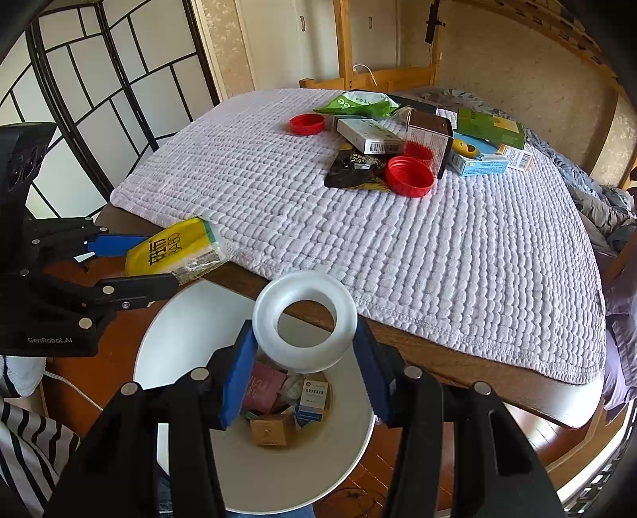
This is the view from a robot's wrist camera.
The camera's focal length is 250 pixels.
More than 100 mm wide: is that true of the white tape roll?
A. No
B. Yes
A.
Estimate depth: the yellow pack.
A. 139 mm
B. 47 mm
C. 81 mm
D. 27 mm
A.
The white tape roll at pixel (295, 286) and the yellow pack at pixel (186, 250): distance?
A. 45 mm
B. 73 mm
B.
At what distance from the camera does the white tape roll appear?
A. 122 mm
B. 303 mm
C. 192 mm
A.
